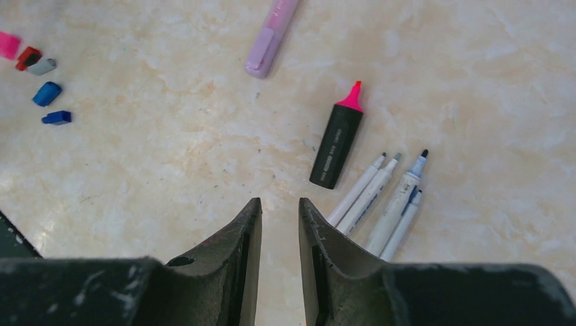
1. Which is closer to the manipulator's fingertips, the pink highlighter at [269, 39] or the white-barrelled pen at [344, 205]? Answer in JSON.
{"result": "white-barrelled pen"}
